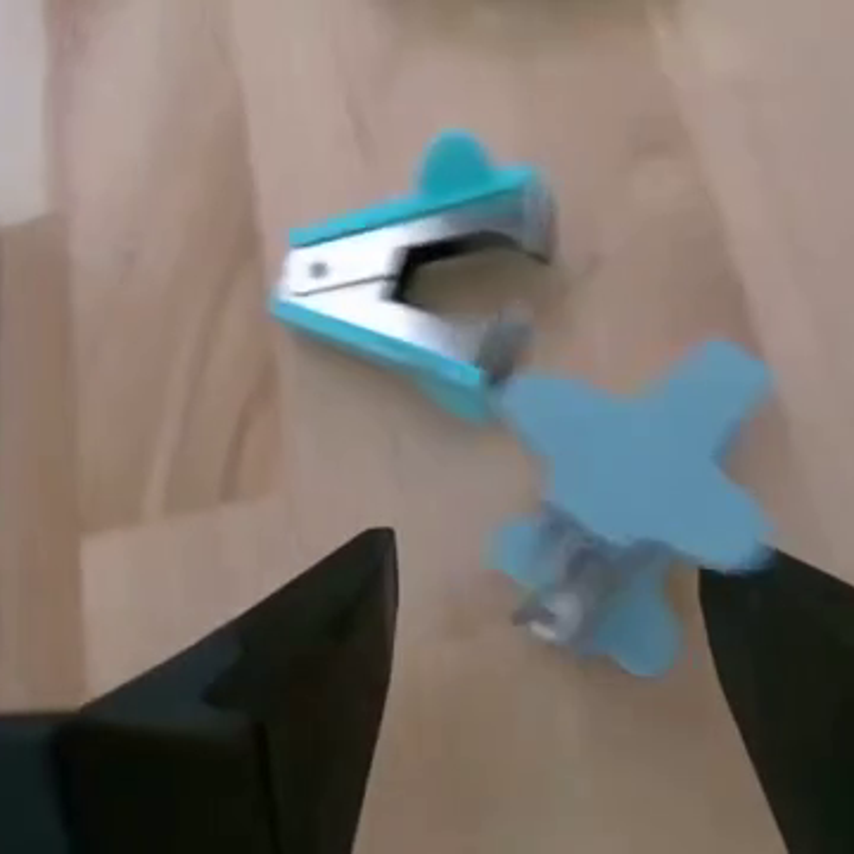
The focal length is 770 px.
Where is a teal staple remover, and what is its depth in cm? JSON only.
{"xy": [475, 209], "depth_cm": 13.9}
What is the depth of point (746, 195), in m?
0.149
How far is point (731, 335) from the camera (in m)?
0.143
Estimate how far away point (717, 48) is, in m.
0.159
